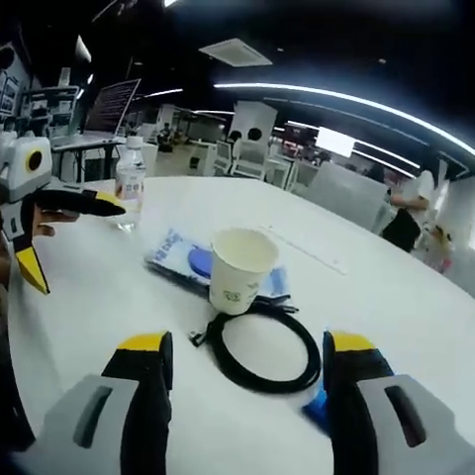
Q: distance between the white paper cup at (245,254) and the laptop at (113,99)?
Roughly 84.1 centimetres in a straight line.
Edge to edge, how wide is the white paper cup at (245,254)?
Probably around 5.5 centimetres.
Tell me the distance from the camera to the bottle at (131,167).
Approximately 31.2 centimetres.
length the white paper cup at (245,254) please
Probably 9.6 centimetres.
